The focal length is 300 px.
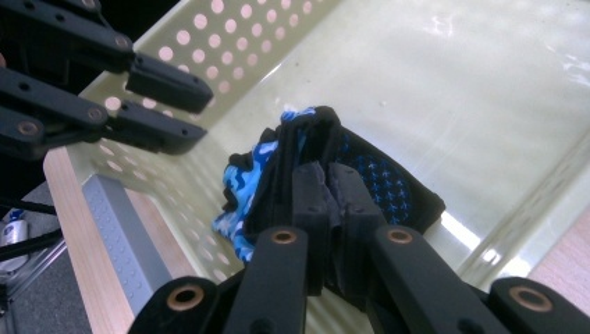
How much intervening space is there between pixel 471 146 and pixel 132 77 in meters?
0.185

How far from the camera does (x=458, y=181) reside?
6.47 inches

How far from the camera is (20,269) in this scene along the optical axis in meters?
1.244

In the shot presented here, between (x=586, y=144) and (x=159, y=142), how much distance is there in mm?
212

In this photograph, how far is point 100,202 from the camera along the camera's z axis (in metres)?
0.133

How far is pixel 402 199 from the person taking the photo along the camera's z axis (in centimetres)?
14.5

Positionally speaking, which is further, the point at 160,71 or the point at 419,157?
the point at 419,157

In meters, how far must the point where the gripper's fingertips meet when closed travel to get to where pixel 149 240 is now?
0.077

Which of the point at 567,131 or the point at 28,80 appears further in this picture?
the point at 567,131

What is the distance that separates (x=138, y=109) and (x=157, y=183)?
0.232 feet

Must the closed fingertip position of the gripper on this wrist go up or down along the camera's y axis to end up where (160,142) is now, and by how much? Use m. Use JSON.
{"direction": "up", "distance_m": 0.019}

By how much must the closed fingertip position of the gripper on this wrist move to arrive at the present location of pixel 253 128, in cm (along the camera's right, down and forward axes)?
(-3.9, -3.5, 11.7)

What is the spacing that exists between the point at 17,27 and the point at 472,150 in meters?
0.228

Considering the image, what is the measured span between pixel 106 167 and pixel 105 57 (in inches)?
2.18

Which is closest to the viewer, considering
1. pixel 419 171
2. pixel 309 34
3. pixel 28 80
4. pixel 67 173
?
pixel 28 80

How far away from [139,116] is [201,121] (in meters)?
0.096

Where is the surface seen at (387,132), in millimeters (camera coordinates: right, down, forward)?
(59, -21, 191)

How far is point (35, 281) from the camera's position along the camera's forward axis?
1201 mm

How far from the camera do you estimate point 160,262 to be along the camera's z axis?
123 mm

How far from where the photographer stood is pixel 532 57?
18.0 cm

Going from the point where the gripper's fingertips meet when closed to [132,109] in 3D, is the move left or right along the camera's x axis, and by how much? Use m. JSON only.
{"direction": "left", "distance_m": 0.082}

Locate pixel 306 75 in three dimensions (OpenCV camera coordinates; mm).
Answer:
(10, -71, 235)

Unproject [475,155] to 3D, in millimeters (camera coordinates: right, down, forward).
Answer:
(101, -7, 167)

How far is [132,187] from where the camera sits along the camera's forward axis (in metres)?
0.161

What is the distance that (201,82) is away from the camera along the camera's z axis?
165mm

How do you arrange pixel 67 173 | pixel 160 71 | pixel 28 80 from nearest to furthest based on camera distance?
pixel 28 80 → pixel 160 71 → pixel 67 173
